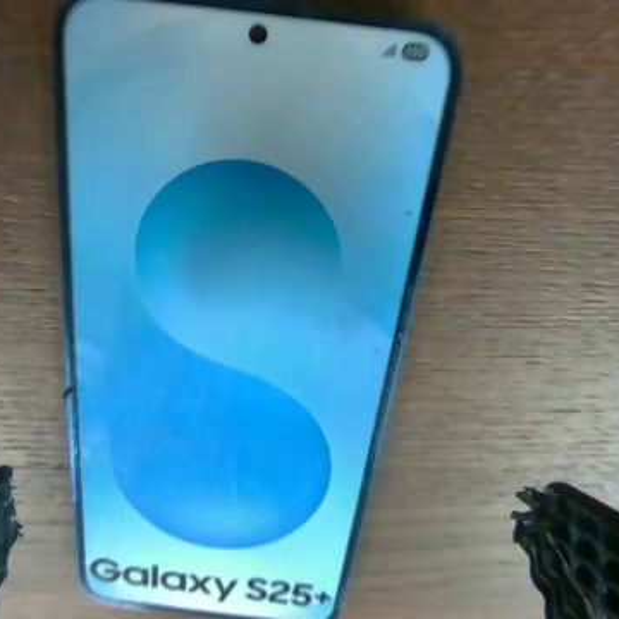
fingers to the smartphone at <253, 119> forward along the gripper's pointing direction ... 1.7 inches
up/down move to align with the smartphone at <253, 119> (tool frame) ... up: 2.3 inches
